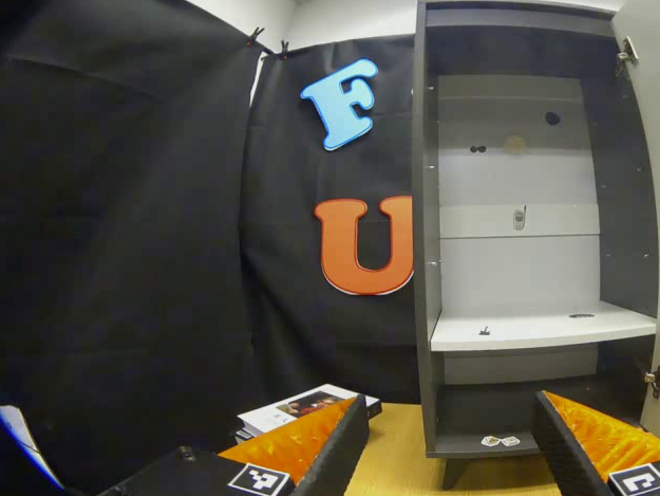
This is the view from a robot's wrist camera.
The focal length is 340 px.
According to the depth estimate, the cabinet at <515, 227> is 58.4 centimetres from the camera.
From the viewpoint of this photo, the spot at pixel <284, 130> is 104.6 centimetres away.
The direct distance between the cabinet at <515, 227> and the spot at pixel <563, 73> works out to 42.3 centimetres.
